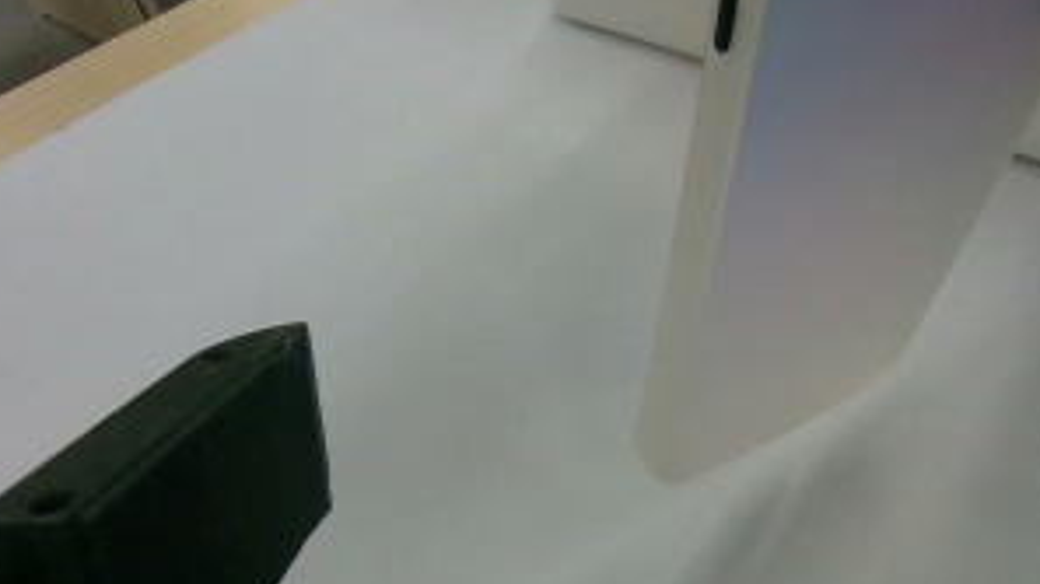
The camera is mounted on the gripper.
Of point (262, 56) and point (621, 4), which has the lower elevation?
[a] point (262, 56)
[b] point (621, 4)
[a] point (262, 56)
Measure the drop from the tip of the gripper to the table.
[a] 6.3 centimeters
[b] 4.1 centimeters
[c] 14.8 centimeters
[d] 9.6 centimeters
[d] 9.6 centimeters
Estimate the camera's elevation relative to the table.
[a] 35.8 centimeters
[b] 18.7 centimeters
[b] 18.7 centimeters
